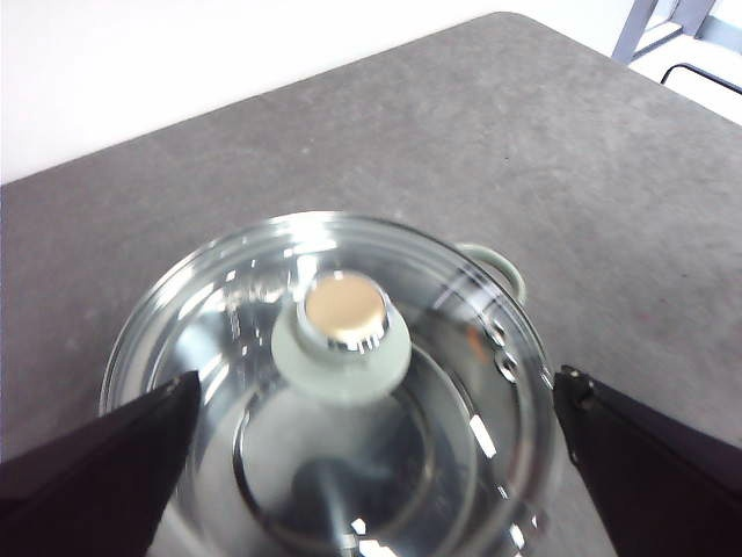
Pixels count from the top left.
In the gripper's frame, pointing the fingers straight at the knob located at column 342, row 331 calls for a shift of 1.7 cm left and 3.7 cm down.
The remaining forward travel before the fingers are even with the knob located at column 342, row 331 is 10.6 cm.
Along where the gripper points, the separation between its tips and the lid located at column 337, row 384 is 10.5 cm.
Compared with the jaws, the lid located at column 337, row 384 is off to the left.
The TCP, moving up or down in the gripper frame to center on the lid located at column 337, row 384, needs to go 6.5 cm down.
